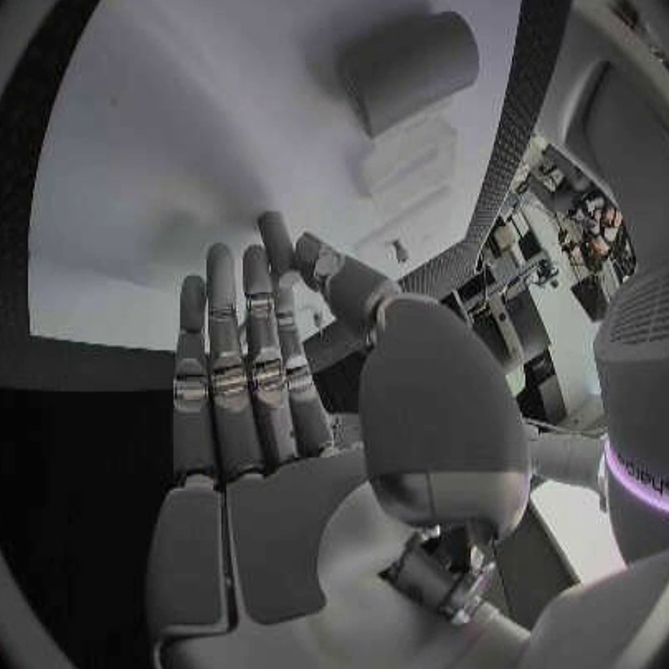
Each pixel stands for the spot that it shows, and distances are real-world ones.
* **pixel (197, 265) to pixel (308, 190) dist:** 9.2 cm
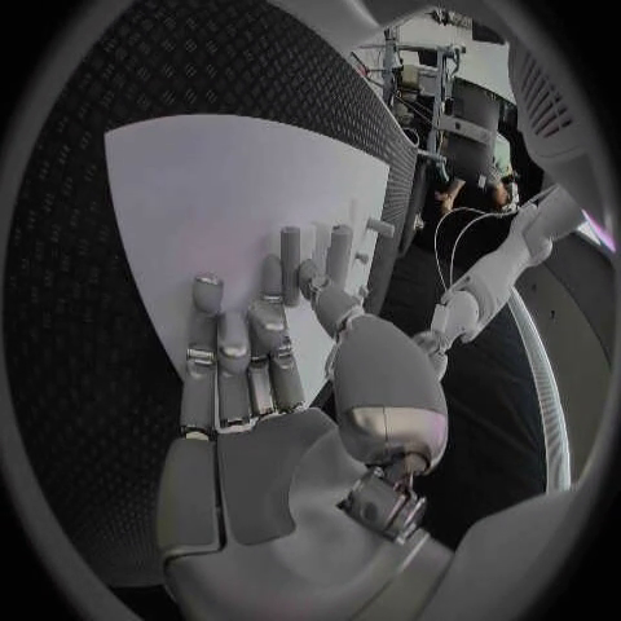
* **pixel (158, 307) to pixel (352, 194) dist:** 22.1 cm
